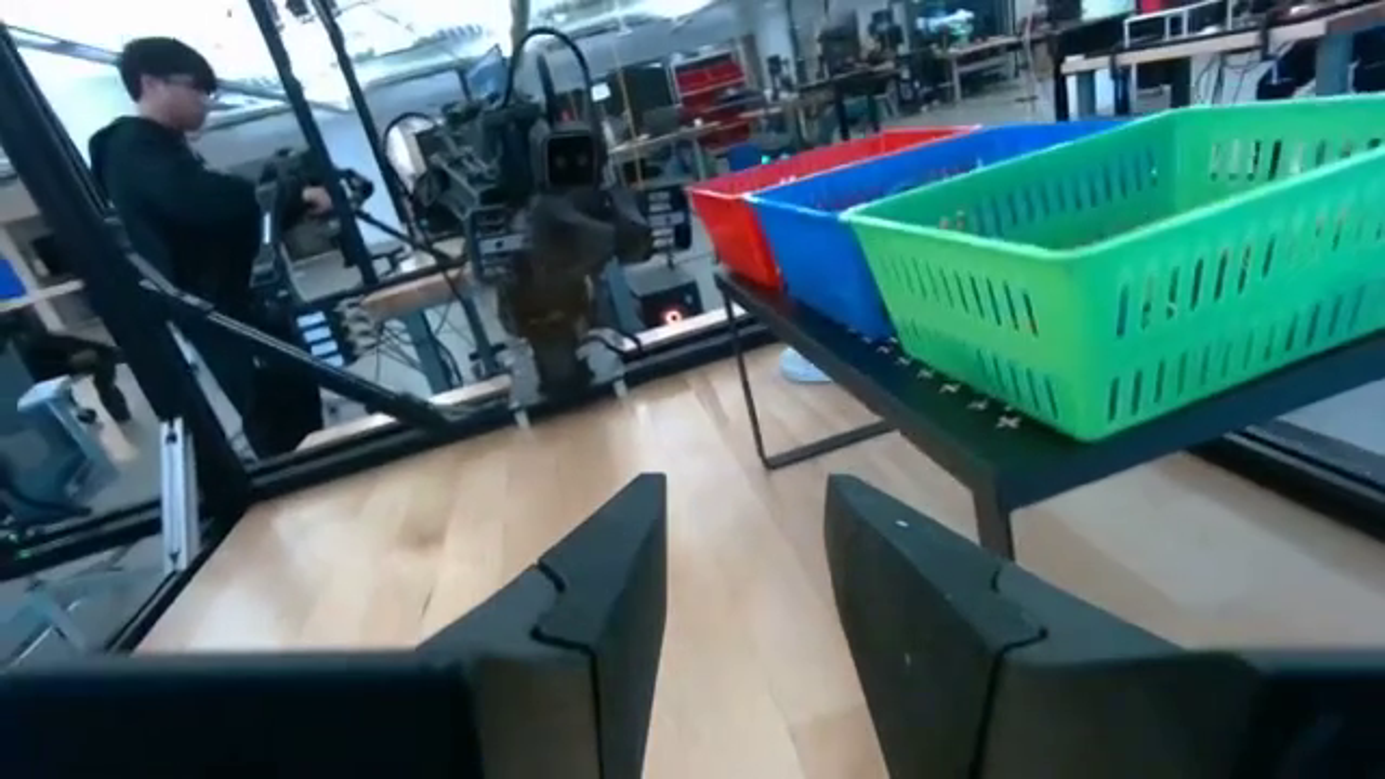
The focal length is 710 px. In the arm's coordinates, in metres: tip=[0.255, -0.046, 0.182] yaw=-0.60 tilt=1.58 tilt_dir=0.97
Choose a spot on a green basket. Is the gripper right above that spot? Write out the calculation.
Green basket: at (1128, 269)
Where the gripper would land: below the picture
Error right in the picture: about 0.092 m
Error up in the picture: about 0.063 m
Picture right, in the arm's axes = (cos(yaw), sin(yaw)) = (cos(-0.60), sin(-0.60)) = (0.825, -0.565)
Picture up, in the arm's axes = (-sin(yaw), cos(yaw)) = (0.565, 0.825)
Move = error right * picture right + error up * picture up = 0.092 * (0.825, -0.565) + 0.063 * (0.565, 0.825) = (0.111, 0.000) m
Target = tip + move = (0.255, -0.046) + (0.111, 0.000) = (0.366, -0.046) m
Distance to move = sqrt(0.111^2 + 0.000^2) = 0.111 m
Lined up (within 0.02 m)? 0.111 >= 0.02, so no
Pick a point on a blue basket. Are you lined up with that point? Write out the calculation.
Blue basket: at (814, 247)
Where the gripper would land: below the picture
Error right in the picture: about 0.041 m
Error up in the picture: about 0.197 m
Picture right, in the arm's axes = (cos(yaw), sin(yaw)) = (cos(-0.60), sin(-0.60)) = (0.825, -0.565)
Picture up, in the arm's axes = (-sin(yaw), cos(yaw)) = (0.565, 0.825)
Move = error right * picture right + error up * picture up = 0.041 * (0.825, -0.565) + 0.197 * (0.565, 0.825) = (0.145, 0.139) m
Target = tip + move = (0.255, -0.046) + (0.145, 0.139) = (0.400, 0.093) m
Distance to move = sqrt(0.145^2 + 0.139^2) = 0.201 m
Lined up (within 0.02 m)? 0.201 >= 0.02, so no
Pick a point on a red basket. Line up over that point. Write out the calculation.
Red basket: at (723, 208)
Where the gripper would land: below the picture
Error right in the picture: about 0.011 m
Error up in the picture: about 0.310 m
Picture right, in the arm's axes = (cos(yaw), sin(yaw)) = (cos(-0.60), sin(-0.60)) = (0.825, -0.565)
Picture up, in the arm's axes = (-sin(yaw), cos(yaw)) = (0.565, 0.825)
Move = error right * picture right + error up * picture up = 0.011 * (0.825, -0.565) + 0.310 * (0.565, 0.825) = (0.184, 0.250) m
Target = tip + move = (0.255, -0.046) + (0.184, 0.250) = (0.439, 0.204) m
Distance to move = sqrt(0.184^2 + 0.250^2) = 0.310 m
Already lined up (within 0.02 m)? 0.310 >= 0.02, so no
